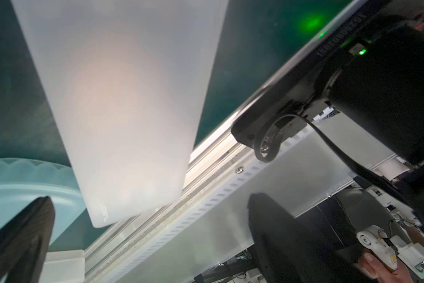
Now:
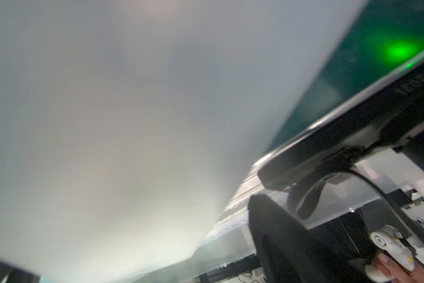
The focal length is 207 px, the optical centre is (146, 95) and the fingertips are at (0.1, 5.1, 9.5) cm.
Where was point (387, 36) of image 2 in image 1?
[299, 11]
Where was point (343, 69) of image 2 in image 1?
[271, 32]
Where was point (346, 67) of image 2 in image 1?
[272, 30]
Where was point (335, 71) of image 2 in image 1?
[266, 34]
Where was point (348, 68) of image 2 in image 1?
[274, 30]
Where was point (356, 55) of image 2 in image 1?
[277, 20]
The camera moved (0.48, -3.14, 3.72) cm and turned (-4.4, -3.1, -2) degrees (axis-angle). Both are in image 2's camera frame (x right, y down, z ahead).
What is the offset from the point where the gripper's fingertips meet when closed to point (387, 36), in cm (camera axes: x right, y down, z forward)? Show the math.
Match in image 1: (299, 11)
Lens distortion: small
Without the rotation = (299, 11) rotated by (4.4, 3.1, 2) degrees = (326, -6)
Shift in x = 326 - 387 = -61 px
Pixels from centre = 326 - 146 = 180 px
Depth = (focal length * move right - pixels from centre * move ahead) / shift = (207 * 0.48 - 180 * 3.72) / (-61) = (99.36 - 669.6) / (-61) = -570.24 / (-61) = 9.3 cm
Right of the camera: about 10.8 cm
Down from the camera: about -2.5 cm
Offset = (right, down, depth) - fingertips = (10.8, -2.5, 9.3) - (0.1, 5.1, 9.5) = (10.7, -7.6, -0.2) cm
Between the fingers? no
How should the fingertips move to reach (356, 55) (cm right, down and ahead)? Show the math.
Match in image 1: (277, 20)
Lens distortion: small
Without the rotation = (277, 20) rotated by (4.4, 3.1, 2) degrees = (301, 3)
Shift in x = 301 - 356 = -55 px
Pixels from centre = 301 - 146 = 155 px
Depth = (focal length * move right - pixels from centre * move ahead) / shift = (207 * 0.48 - 155 * 3.72) / (-55) = (99.36 - 576.6) / (-55) = -477.24 / (-55) = 8.7 cm
Right of the camera: about 8.8 cm
Down from the camera: about -1.5 cm
Offset = (right, down, depth) - fingertips = (8.8, -1.5, 8.7) - (0.1, 5.1, 9.5) = (8.7, -6.6, -0.8) cm
Between the fingers? no
